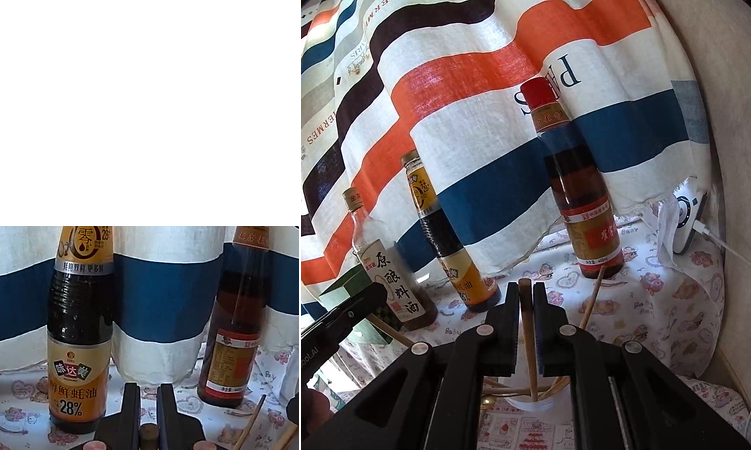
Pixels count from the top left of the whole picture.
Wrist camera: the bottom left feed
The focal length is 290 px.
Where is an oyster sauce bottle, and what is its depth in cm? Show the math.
Position in the image: (82, 304)
Endpoints: (49, 295), (114, 301)
Size in the image = sqrt((114 - 49)**2 + (301 - 295)**2) = 65 px
True size ~ 5.6 cm
Distance from the camera = focal length * true size / size in the image = 290 * 5.6 / 65 = 25.0 cm
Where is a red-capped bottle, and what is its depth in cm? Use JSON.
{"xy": [243, 313], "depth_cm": 31.4}
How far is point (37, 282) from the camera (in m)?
0.247
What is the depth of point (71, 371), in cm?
24.4
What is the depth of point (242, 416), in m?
0.320
